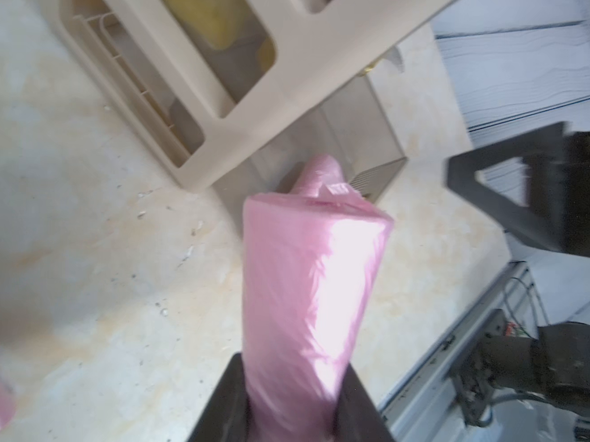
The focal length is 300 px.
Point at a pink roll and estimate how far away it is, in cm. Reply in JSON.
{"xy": [318, 232], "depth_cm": 6.2}
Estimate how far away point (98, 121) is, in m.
0.21
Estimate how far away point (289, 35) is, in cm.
10.9
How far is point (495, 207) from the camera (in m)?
0.14
